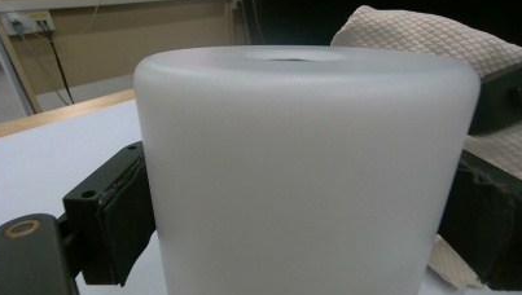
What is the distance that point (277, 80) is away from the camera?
0.141ft

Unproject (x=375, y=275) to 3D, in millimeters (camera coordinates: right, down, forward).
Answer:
(24, 27, 59)

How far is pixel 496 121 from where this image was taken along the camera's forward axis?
0.133 m

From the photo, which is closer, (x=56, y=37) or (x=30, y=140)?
(x=30, y=140)

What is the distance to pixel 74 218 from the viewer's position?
0.064 m

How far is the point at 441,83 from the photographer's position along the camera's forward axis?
49 mm

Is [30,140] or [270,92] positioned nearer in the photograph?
[270,92]

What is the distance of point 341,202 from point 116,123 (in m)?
0.318

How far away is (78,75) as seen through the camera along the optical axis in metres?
1.235

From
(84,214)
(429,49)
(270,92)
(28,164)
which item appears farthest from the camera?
(28,164)

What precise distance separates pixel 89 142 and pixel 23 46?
117.5 centimetres

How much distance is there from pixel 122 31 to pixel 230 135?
58.43 inches

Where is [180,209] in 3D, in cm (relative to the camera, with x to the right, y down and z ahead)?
(-1.7, 1.3, 6.0)

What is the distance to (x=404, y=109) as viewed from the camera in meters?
0.045

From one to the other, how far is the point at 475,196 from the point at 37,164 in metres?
0.311

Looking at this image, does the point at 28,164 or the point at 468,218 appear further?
the point at 28,164

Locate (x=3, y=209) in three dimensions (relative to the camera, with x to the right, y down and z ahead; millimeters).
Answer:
(-189, 45, 202)

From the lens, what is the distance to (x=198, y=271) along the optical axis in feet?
0.209

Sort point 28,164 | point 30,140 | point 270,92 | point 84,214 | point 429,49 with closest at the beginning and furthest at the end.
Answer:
point 270,92, point 84,214, point 429,49, point 28,164, point 30,140

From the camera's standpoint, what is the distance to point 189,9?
4.774ft

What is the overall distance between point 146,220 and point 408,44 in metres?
0.139

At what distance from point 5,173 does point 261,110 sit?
11.61 inches

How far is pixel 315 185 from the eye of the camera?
1.90 inches
